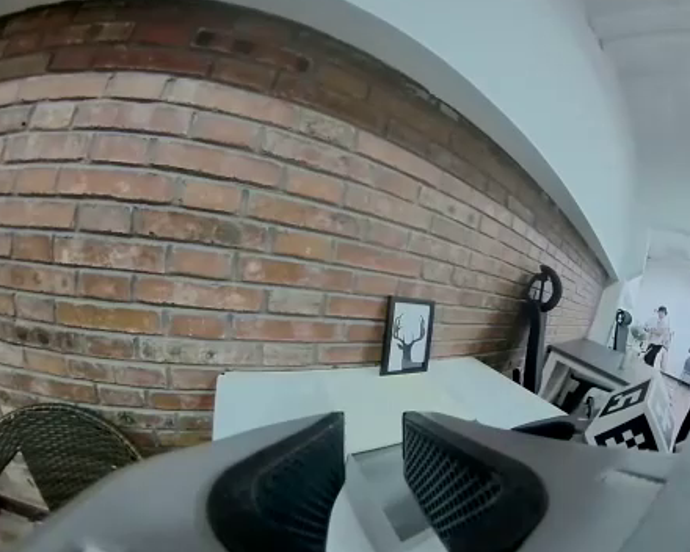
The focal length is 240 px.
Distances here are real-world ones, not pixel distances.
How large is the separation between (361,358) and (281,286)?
0.273 m

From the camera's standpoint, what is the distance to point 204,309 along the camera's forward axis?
16.36 inches

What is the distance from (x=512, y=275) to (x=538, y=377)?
0.391 m

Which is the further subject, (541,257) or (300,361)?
(541,257)

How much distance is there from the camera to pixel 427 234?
0.577 metres

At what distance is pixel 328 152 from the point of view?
0.447m

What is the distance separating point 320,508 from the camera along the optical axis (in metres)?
0.069

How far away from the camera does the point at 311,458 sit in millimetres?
70

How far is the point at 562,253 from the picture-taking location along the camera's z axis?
3.108ft

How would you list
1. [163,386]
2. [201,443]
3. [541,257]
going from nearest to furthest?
1. [163,386]
2. [201,443]
3. [541,257]

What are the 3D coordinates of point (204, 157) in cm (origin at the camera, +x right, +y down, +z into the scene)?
(-24.5, -20.7, 36.8)

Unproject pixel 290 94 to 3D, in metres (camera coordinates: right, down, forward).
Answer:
(-0.108, -0.344, 0.395)

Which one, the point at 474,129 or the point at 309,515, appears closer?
the point at 309,515

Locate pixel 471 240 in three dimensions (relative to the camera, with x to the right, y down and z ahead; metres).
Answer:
(0.371, -0.111, 0.642)

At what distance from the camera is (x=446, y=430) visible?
68 mm

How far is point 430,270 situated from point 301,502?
1.974 ft

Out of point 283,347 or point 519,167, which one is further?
point 519,167

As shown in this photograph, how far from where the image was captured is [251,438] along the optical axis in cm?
7.0

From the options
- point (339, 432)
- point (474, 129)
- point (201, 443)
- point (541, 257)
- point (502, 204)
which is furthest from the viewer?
point (541, 257)

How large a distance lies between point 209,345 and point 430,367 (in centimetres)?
58.0

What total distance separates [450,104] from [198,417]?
0.924 m

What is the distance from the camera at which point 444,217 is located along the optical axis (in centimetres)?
58.7

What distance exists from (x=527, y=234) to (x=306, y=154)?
851 mm
